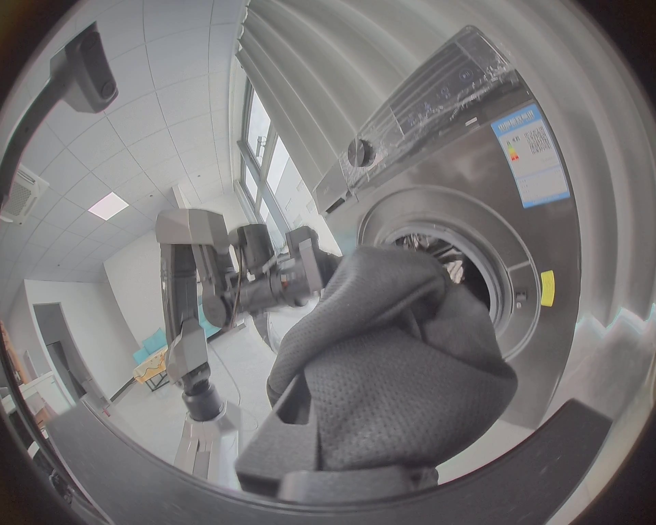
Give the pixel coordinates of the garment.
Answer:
[397,369]

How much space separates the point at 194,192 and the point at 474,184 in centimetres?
426.5

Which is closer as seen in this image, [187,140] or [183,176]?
[187,140]

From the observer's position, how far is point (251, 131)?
2.15 metres

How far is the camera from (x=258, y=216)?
145.31 inches

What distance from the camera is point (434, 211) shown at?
0.892 feet

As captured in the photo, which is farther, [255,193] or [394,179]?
[255,193]

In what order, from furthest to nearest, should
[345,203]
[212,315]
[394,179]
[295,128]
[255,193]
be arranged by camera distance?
1. [255,193]
2. [295,128]
3. [345,203]
4. [394,179]
5. [212,315]

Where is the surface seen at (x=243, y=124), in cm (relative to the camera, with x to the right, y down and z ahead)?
(-130.8, -212.0, 213.1)

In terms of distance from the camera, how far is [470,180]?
0.19 m

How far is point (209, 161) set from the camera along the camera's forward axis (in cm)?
251.0

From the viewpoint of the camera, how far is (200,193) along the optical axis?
3.12 m

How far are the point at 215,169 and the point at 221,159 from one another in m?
0.27

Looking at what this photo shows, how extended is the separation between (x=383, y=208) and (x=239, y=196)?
411.0 centimetres

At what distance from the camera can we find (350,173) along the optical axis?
371 mm

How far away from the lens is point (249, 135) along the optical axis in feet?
7.39

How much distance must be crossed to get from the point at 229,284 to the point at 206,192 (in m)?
4.17

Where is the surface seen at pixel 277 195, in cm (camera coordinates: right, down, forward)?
(-78.3, -102.9, 258.4)
